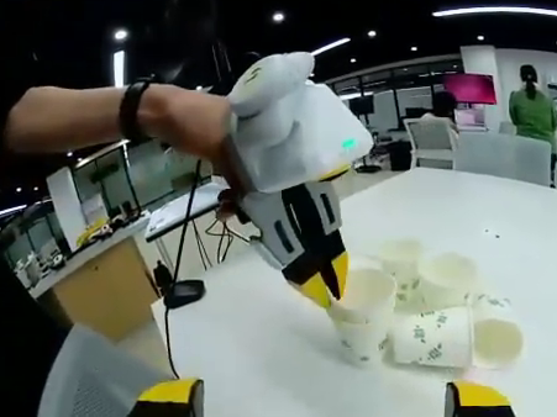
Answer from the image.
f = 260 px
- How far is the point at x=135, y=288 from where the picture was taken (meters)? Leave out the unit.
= 1.619
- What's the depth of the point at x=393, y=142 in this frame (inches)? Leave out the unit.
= 162.0
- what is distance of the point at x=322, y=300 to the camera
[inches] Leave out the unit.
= 8.5
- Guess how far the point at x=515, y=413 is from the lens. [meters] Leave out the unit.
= 0.103
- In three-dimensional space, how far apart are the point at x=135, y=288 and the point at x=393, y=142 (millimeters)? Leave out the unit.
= 4268
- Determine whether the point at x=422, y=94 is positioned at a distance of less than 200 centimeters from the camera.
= no
